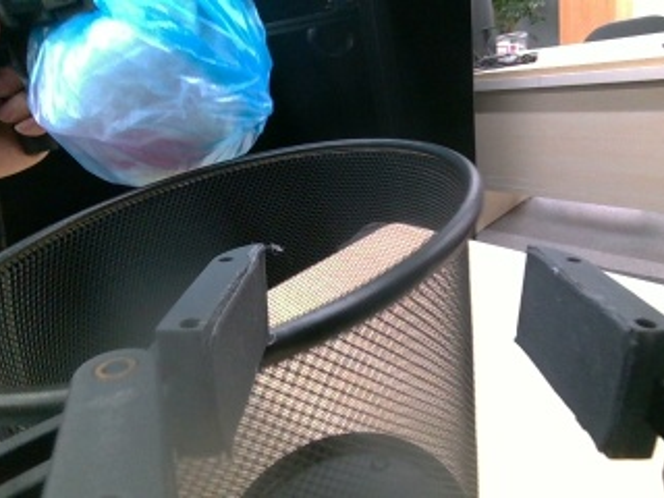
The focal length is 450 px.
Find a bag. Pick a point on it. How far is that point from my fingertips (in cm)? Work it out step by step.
Where the fingertips would meet: pixel (389, 274), depth ≈ 11.2 cm
Bag: pixel (152, 100), depth ≈ 26.2 cm
Forward = object depth − fingertip depth = 26.2 − 11.2 = 15.0 cm
Right of the fingertips ≈ -12.6 cm
Down from the fingertips ≈ -9.3 cm
Total distance = √(forward² + right² + down²) = √(15.0² + (-12.6)² + (-9.3)²) = 21.7 cm
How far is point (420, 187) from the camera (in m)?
0.247
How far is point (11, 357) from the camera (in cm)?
20.8
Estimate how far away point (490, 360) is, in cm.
46.7
